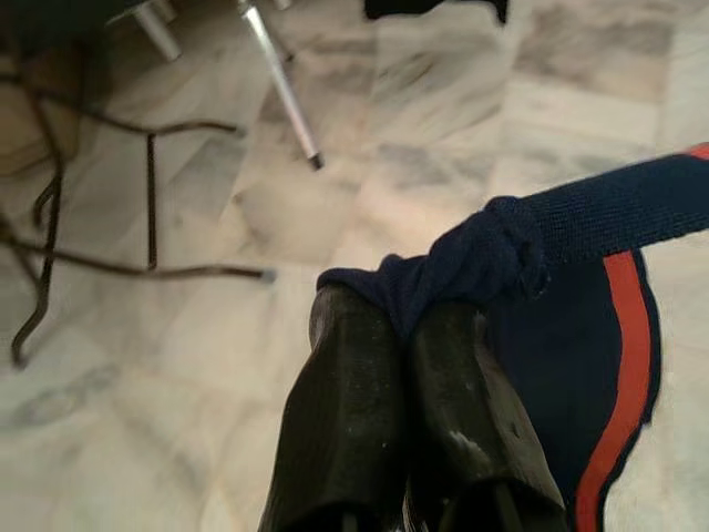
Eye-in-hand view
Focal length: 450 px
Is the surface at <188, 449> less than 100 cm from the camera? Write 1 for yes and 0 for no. 1
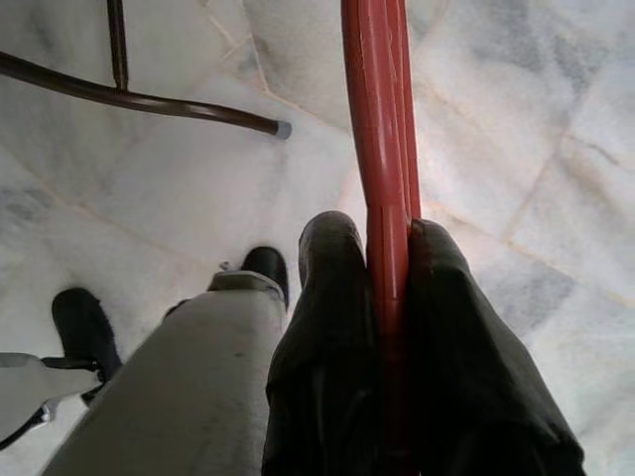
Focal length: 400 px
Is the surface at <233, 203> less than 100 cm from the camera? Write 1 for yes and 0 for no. 1
